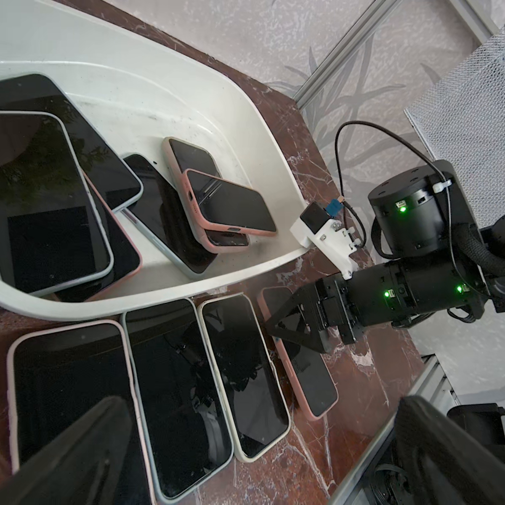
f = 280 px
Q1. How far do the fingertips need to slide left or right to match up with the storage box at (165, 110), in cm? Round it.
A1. left: 14

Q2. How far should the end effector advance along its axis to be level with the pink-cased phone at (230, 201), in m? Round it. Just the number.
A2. 0.29

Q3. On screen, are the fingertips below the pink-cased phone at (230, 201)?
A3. yes

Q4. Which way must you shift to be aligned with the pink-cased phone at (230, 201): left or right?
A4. left

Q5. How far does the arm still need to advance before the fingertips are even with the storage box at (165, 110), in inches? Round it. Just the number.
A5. 15

